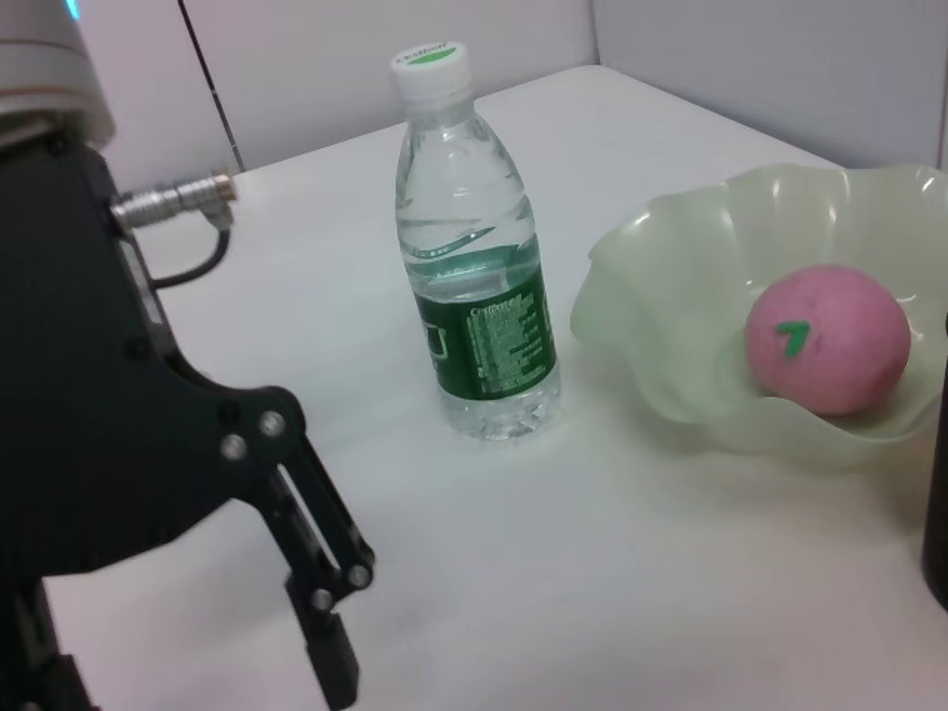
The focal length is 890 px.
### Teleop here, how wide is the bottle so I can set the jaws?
~2.3 inches

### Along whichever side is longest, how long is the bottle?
~7.0 inches

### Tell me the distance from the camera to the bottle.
~14.9 inches

